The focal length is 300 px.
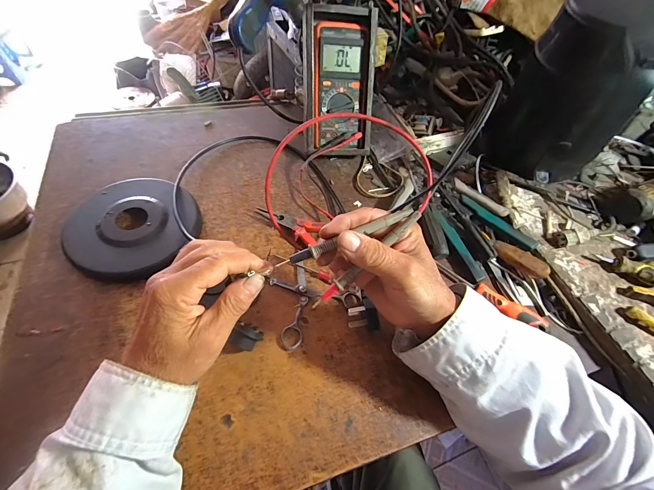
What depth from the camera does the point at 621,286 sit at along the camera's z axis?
1.360 feet

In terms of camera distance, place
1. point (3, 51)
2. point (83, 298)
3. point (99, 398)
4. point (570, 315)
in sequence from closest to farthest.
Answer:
1. point (99, 398)
2. point (83, 298)
3. point (570, 315)
4. point (3, 51)

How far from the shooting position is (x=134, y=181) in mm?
427

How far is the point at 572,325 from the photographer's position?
39.8 cm

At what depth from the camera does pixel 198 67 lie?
5.656 feet

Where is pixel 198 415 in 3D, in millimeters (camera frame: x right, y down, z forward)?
(-128, 169, 300)

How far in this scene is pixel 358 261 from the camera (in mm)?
243

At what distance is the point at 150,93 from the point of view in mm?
1659

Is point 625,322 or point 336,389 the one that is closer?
point 336,389

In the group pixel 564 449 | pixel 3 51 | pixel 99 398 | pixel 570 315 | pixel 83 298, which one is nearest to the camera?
pixel 99 398

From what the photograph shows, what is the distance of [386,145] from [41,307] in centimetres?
53.1

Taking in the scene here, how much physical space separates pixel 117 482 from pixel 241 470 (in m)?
0.112

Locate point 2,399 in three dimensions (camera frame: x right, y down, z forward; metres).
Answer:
(-0.304, 0.145, 0.284)

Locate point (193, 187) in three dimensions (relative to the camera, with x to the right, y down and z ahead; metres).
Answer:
(-0.203, -0.087, 0.459)

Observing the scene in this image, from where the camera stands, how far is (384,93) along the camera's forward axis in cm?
57.9

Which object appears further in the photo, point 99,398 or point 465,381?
point 465,381

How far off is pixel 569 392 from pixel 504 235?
0.751 feet

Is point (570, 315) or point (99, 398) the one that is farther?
point (570, 315)

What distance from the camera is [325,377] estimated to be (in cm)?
33.3

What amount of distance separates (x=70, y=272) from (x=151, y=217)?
0.354ft

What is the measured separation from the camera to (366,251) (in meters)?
0.240

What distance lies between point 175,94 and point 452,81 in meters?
1.054

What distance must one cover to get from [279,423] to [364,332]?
133 millimetres
